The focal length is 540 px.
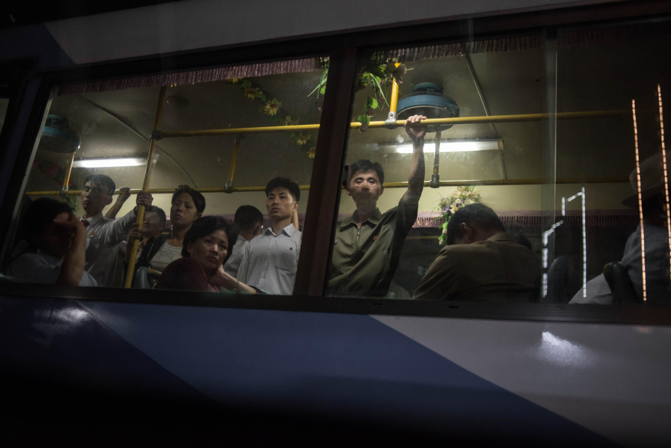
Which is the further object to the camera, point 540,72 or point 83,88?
point 83,88

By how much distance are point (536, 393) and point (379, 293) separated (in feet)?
1.99

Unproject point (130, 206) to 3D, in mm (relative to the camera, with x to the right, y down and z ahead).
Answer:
(-940, -82, 2449)

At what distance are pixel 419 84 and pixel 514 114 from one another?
0.39 meters

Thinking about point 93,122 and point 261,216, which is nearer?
point 261,216

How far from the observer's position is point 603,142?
1892mm

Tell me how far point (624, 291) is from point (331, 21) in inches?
60.1

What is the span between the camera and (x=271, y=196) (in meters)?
2.22

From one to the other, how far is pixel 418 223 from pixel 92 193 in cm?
155

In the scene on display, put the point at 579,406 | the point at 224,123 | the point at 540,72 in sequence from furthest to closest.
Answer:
1. the point at 224,123
2. the point at 540,72
3. the point at 579,406

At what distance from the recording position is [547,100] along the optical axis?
6.46 feet

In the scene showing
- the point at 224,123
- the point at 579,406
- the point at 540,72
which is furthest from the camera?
the point at 224,123

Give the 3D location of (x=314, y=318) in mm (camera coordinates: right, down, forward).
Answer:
(-75, 333, 1884)

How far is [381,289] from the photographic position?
6.37 feet

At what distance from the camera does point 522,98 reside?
2.02 m

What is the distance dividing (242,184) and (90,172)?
828mm

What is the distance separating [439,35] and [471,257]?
89cm

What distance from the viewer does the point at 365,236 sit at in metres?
2.04

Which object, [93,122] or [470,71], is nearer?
[470,71]

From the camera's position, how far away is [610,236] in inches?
70.1

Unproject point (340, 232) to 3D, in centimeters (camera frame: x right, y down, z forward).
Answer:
(2, 3, 206)

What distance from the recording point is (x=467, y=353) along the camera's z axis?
1.68 metres

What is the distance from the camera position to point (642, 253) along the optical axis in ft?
5.71
